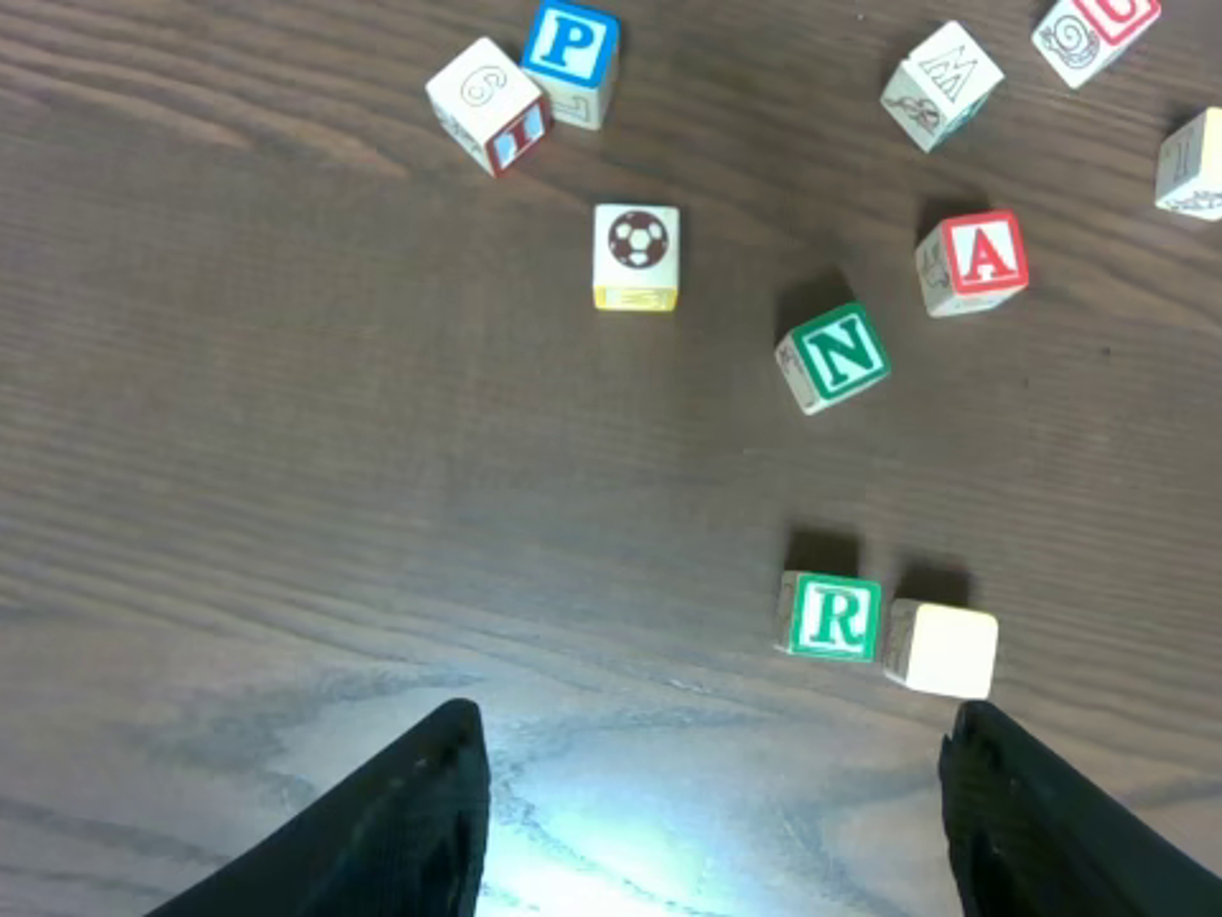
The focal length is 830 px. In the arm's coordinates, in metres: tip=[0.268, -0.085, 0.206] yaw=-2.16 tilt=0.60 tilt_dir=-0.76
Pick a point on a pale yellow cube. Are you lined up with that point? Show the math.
Pale yellow cube: at (945, 648)
Spot straight below the gripper: (634, 627)
Gap right in the picture: about 0.107 m
Gap up in the picture: about -0.005 m
Picture right, in the arm's axes = (cos(yaw), sin(yaw)) = (cos(-2.16), sin(-2.16)) = (-0.556, -0.831)
Picture up, in the arm's axes = (-sin(yaw), cos(yaw)) = (0.831, -0.556)
Move = gap right * picture right + gap up * picture up = 0.107 * (-0.556, -0.831) + (-0.005) * (0.831, -0.556) = (-0.064, -0.086) m
Goal = tip + move = (0.268, -0.085) + (-0.064, -0.086) = (0.204, -0.171) m
Distance to move = sqrt((-0.064)^2 + (-0.086)^2) = 0.107 m
Lined up (within 0.02 m)? 0.107 >= 0.02, so no
